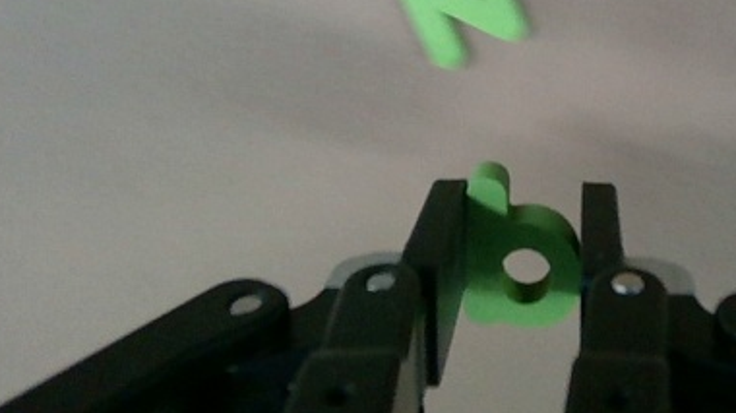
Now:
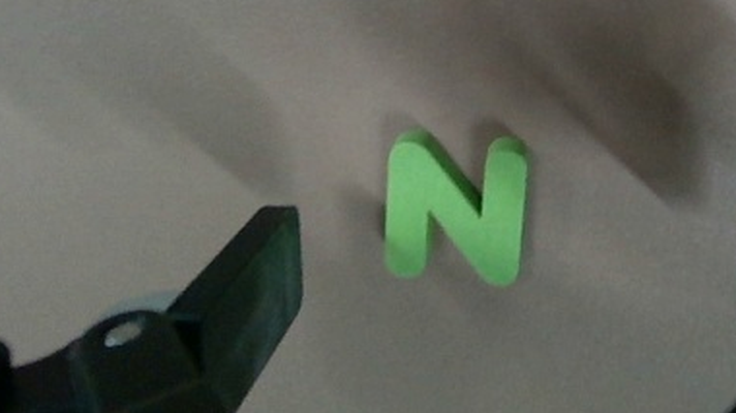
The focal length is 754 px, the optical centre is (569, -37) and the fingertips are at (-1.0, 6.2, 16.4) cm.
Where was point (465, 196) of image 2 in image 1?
out of view
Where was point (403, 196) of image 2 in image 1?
[418, 10]
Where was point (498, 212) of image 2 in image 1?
out of view
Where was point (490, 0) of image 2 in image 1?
out of view
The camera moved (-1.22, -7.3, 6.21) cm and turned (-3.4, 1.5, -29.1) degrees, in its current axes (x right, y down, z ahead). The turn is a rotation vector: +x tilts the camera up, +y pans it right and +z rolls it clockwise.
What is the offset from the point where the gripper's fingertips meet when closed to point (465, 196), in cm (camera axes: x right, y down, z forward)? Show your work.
Same point in image 1: out of view, so can't triangulate
Depth by eye: about 16.0 cm
Right of the camera = (x - centre x) * depth / focal length = (465 - 569) * 16.0 / 754 = -2.2 cm
Down from the camera = (y - centre y) * depth / focal length = (196 - (-37)) * 16.0 / 754 = 4.9 cm
Offset = (right, down, depth) - fingertips = (-2.2, 4.9, 16.0) - (-1.0, 6.2, 16.4) = (-1.2, -1.3, -0.4) cm
Between the fingers? maybe
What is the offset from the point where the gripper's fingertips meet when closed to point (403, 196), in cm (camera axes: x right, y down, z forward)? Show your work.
Same point in image 1: (418, 10)
Lens distortion: small
With the camera's turn undone = (418, 10) rotated by (3.4, -1.5, 29.1) degrees = (405, -118)
Disparity in y = -118 - 196 = -314 px
Pixels from centre = -118 - (-37) = -81 px
Depth = (focal length * move down - pixels from centre * move ahead) / disparity = (754 * (-7.3) - (-81) * 6.21) / (-314) = (-5504.2 - (-503.01)) / (-314) = -5001.19 / (-314) = 15.9 cm
Right of the camera = (x - centre x) * depth / focal length = (403 - 569) * 15.9 / 754 = -3.5 cm
Down from the camera = (y - centre y) * depth / focal length = (196 - (-37)) * 15.9 / 754 = 4.9 cm
Offset = (right, down, depth) - fingertips = (-3.5, 4.9, 15.9) - (-1.0, 6.2, 16.4) = (-2.5, -1.3, -0.5) cm
Between the fingers? maybe
